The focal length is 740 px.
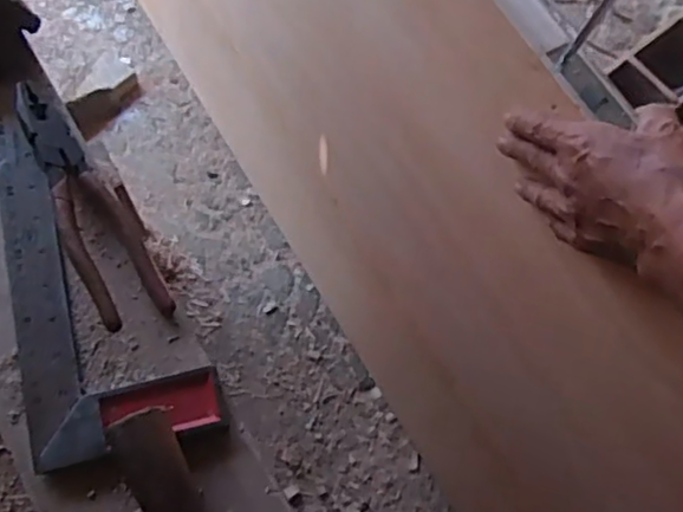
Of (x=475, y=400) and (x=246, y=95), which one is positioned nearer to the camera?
(x=475, y=400)

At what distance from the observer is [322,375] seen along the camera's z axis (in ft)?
3.90

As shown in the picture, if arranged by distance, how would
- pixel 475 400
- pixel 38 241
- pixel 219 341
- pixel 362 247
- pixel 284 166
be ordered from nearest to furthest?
pixel 38 241
pixel 475 400
pixel 362 247
pixel 284 166
pixel 219 341

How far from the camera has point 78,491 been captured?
0.46 meters

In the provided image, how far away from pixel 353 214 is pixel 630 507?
46.0 cm

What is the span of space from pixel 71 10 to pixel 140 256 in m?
1.06

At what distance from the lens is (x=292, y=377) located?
1181mm

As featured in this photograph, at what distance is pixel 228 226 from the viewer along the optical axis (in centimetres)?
126.7

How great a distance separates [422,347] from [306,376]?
11.65 inches

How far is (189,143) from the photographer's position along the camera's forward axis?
1315 mm

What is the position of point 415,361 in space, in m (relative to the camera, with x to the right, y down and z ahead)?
(0.099, 0.141, 0.991)

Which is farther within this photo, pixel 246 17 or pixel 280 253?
pixel 280 253

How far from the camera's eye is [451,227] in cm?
74.9

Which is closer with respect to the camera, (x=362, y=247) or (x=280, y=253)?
(x=362, y=247)

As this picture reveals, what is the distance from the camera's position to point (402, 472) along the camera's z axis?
3.761 ft

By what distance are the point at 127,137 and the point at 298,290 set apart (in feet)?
1.34

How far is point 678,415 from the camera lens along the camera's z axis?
0.56 metres

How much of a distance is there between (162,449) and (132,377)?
65 mm

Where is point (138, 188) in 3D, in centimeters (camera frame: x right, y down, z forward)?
(-34.8, -11.5, 126.9)

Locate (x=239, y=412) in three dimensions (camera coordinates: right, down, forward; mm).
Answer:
(-160, 244, 1153)

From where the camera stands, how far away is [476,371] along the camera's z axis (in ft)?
2.72

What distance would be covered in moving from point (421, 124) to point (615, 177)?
273 mm

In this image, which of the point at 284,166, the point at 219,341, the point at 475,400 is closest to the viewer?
the point at 475,400
